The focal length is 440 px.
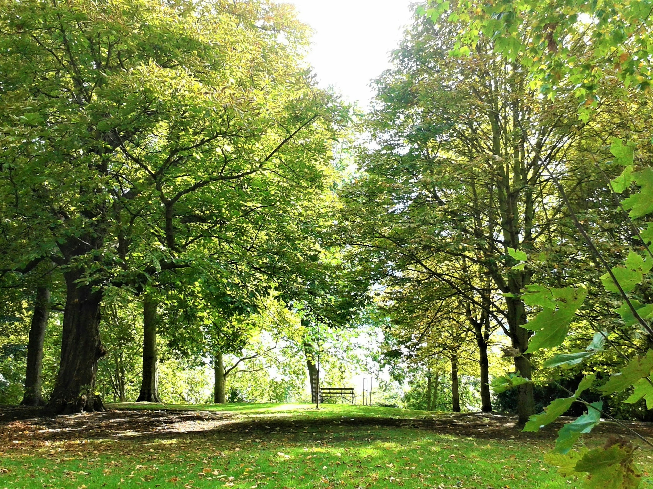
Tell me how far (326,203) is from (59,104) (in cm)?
750

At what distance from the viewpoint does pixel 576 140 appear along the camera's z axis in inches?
446

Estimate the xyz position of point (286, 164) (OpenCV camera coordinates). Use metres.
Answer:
(-1.05, -2.13, 11.70)

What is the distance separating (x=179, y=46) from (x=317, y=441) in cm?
893

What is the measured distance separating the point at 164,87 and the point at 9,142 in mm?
2520

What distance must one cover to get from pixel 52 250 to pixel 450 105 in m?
10.7

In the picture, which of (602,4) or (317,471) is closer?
(602,4)

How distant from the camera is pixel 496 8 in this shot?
3.99 m

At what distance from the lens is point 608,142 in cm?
952

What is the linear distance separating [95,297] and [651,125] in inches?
548

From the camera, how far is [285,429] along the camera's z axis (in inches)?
459

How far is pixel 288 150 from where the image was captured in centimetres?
1150

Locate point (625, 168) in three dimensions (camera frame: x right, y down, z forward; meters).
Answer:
(0.69, -0.18, 1.02)

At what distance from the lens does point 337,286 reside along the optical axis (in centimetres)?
1266

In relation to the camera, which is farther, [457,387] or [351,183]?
[457,387]

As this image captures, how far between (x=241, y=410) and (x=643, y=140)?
620 inches

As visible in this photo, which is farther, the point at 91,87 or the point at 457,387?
the point at 457,387

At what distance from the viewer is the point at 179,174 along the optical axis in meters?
11.3

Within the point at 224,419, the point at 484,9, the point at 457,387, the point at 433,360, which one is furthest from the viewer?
the point at 457,387

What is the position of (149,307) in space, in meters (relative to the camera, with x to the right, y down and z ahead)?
(-7.28, 2.58, 18.17)

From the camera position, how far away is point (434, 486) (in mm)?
6184

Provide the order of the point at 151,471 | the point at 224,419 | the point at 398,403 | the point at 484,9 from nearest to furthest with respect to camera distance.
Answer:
the point at 484,9, the point at 151,471, the point at 224,419, the point at 398,403

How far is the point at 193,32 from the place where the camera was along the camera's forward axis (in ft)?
28.5
